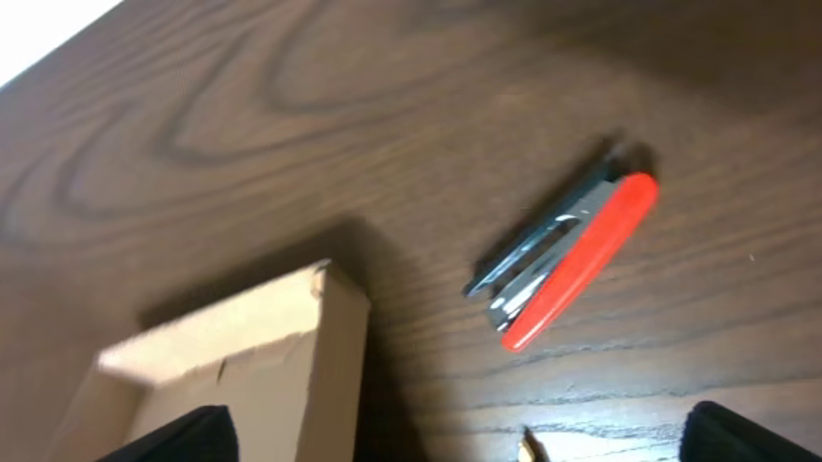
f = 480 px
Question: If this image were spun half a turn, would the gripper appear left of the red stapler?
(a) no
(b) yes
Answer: a

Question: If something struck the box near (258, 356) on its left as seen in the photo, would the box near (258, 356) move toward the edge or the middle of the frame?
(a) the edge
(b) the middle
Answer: b

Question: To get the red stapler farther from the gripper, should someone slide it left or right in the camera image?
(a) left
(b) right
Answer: b

